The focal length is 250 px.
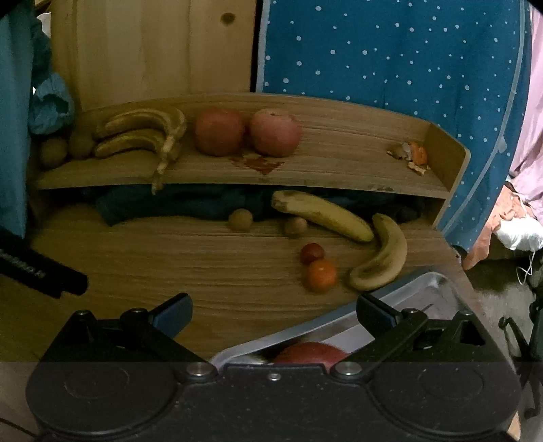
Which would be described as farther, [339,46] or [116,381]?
[339,46]

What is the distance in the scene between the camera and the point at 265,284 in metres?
0.263

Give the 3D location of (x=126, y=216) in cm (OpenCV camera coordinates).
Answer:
(-20.3, -2.5, 30.8)

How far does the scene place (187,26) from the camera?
0.803 ft

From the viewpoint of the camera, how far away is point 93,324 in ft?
0.221

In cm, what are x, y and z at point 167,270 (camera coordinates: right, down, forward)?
(-11.8, 4.0, 26.4)

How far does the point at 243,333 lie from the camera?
8.71 inches

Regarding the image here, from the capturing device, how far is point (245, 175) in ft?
0.948

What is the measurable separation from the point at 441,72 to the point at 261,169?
0.334 meters

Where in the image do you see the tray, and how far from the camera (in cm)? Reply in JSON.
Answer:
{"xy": [400, 289], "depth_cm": 25.1}

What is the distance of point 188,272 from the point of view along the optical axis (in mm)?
265

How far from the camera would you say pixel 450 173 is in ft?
1.001

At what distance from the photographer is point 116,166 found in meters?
0.289

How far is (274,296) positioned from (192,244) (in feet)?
0.386

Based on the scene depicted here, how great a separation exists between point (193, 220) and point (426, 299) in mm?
310

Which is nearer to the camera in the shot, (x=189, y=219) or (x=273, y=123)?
(x=273, y=123)

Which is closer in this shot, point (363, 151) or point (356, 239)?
point (356, 239)

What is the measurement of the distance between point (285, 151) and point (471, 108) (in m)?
0.332
